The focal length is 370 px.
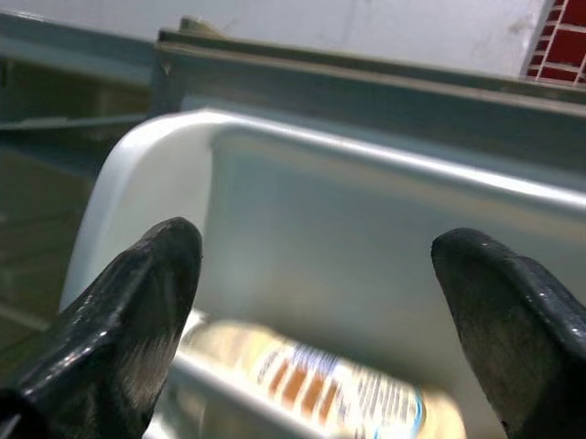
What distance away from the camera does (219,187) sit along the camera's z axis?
19.1cm

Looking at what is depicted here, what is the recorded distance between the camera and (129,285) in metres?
0.065

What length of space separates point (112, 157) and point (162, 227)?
0.234ft

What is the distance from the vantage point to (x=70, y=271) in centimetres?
14.4

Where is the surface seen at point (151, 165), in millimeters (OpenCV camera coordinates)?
(-61, -22, 155)

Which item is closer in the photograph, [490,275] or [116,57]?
[490,275]

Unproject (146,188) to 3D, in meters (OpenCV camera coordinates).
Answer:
(-0.064, -0.012, 0.157)

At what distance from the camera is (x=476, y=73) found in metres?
0.189

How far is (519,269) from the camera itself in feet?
0.234

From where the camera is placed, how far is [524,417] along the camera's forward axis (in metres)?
0.067

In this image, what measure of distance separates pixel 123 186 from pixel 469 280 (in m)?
0.128

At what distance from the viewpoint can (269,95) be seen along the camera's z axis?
22.3cm

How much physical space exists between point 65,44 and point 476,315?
16.60 inches

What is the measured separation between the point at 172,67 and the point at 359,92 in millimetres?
124

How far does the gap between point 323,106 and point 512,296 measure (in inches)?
6.48

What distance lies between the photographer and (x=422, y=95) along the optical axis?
0.627ft

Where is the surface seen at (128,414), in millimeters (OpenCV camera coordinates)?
(-29, 35, 64)

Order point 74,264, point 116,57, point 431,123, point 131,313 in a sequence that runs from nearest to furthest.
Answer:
point 131,313
point 74,264
point 431,123
point 116,57

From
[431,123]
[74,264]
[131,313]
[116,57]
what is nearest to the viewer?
[131,313]

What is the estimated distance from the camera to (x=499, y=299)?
2.89 inches

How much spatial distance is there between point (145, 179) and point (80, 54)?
11.04 inches

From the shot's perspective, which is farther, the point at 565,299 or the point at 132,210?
the point at 132,210
